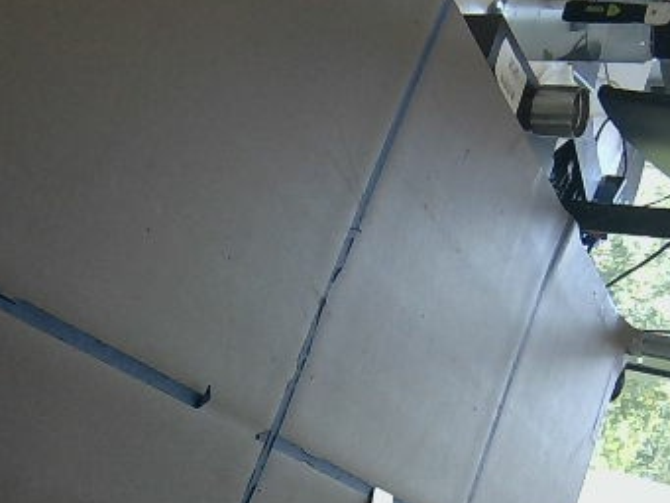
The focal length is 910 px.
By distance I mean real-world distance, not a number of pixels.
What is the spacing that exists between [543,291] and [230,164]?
59.1 centimetres

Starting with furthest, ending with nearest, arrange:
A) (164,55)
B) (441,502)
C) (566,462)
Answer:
(566,462) > (441,502) > (164,55)

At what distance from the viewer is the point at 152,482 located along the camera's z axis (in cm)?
56.1

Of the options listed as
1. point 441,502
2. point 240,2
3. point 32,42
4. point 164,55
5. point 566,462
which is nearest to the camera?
point 32,42

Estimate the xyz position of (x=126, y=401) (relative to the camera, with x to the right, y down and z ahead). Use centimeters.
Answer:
(-12.3, 8.9, 53.5)

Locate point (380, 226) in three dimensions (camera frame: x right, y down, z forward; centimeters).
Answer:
(3.7, -2.0, 74.6)

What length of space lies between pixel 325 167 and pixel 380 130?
76 mm

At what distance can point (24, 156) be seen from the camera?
0.457 metres

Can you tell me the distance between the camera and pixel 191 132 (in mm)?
552

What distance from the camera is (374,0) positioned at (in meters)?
0.694

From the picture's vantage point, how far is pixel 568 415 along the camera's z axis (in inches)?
48.36

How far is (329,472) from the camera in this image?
736 millimetres

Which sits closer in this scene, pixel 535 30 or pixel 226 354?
pixel 226 354

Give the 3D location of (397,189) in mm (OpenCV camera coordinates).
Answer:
(52, -50, 760)

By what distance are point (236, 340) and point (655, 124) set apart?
0.662 meters

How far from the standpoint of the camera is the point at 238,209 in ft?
1.960

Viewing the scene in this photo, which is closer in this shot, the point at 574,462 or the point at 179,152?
the point at 179,152

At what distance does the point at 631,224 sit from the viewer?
1244mm

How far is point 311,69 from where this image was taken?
64.1 cm

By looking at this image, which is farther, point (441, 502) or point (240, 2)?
point (441, 502)

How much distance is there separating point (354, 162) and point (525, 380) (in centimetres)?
48.0

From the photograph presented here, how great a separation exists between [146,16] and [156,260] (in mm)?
135

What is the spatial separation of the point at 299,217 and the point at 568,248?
563 mm
